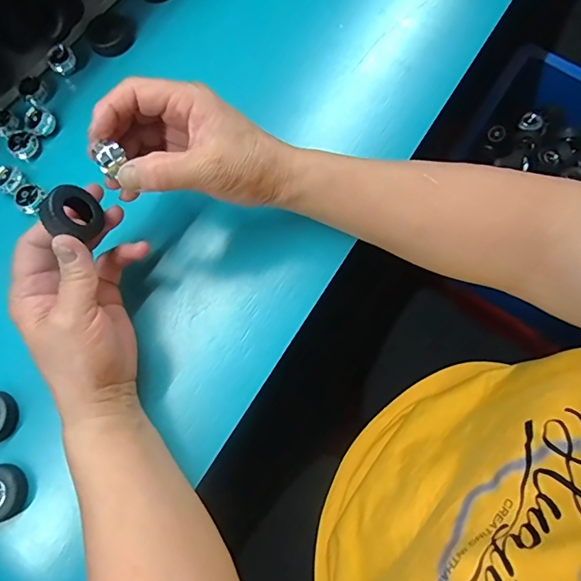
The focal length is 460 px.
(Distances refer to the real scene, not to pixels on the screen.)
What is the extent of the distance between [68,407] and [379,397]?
15.29 inches

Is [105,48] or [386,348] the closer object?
[105,48]

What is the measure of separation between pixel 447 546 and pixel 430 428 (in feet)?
0.524

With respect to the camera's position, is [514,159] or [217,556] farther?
[514,159]

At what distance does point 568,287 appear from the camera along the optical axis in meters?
0.322

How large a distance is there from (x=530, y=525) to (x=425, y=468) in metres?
0.155

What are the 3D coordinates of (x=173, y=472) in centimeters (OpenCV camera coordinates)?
(-7.7, 11.9, 30.4)

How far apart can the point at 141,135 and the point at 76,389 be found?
0.172 meters

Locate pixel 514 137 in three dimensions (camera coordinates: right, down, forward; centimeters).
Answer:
(30.5, -21.0, 64.5)

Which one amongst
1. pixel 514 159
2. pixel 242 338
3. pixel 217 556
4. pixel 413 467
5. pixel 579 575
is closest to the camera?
pixel 579 575

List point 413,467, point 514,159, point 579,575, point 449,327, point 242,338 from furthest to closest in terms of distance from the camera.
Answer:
1. point 514,159
2. point 449,327
3. point 413,467
4. point 242,338
5. point 579,575

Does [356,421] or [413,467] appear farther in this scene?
[356,421]

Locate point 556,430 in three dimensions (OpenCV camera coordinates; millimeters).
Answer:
(148, 78, 270)

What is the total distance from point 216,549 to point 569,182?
0.341 meters

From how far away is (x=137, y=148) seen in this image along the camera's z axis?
0.308 metres

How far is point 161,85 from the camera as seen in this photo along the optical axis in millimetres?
276

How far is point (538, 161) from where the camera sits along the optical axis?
2.148 feet

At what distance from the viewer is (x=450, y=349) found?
0.548 metres

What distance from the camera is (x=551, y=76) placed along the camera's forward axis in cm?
63.1

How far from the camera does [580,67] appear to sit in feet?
2.039

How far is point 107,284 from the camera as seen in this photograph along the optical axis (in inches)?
12.64

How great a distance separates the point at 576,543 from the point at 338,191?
0.226 metres

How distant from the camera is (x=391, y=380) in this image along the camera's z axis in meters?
0.574
